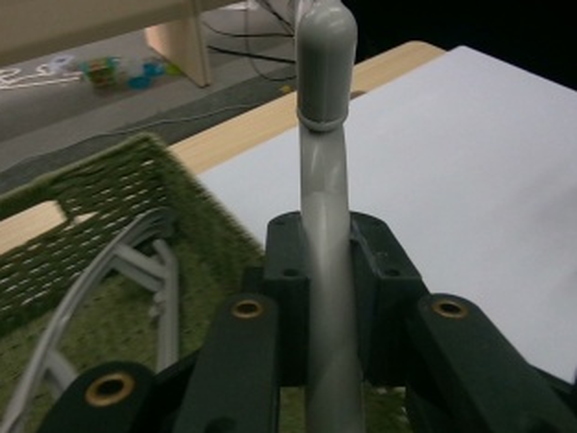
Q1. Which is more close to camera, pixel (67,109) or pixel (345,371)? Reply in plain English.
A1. Closer: pixel (345,371)

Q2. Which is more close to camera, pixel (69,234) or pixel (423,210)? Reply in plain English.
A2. Closer: pixel (69,234)

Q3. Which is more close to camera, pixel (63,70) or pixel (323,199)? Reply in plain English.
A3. Closer: pixel (323,199)

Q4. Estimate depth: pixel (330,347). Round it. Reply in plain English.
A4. I'd estimate 0.09 meters.

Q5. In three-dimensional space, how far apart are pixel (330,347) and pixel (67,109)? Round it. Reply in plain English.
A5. Around 2.04 meters.

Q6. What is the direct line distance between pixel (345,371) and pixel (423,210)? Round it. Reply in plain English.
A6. My estimate is 0.39 meters.

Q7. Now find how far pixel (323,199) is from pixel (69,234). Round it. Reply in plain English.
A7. They're about 0.30 meters apart.

